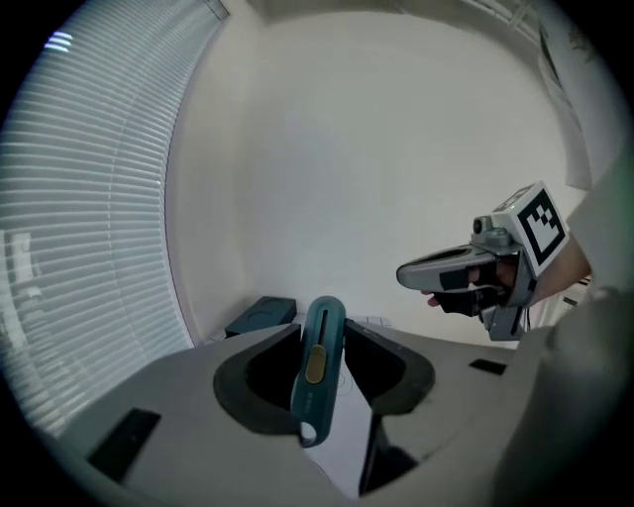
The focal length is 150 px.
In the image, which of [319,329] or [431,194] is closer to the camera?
[319,329]

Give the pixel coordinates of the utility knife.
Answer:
[319,366]

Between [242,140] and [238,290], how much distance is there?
652 mm

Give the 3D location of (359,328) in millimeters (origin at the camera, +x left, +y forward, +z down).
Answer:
(-27, 90, 50)

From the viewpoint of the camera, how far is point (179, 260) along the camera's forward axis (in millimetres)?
332

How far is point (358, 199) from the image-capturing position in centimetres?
49.2

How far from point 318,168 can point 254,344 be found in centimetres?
55.8

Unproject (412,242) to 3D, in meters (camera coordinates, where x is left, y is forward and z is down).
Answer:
(-0.334, 0.478, -0.038)

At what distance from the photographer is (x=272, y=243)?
0.562 m

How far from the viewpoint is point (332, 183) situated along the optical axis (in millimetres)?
498

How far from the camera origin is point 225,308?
48.9 centimetres

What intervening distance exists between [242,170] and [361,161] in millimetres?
474

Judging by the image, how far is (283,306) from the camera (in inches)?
20.82

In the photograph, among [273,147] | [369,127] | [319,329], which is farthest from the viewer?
[273,147]

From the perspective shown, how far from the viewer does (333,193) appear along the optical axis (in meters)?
0.502

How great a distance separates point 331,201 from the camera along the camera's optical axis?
507mm

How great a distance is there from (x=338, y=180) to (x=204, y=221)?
1.556ft

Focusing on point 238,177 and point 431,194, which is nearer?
point 431,194
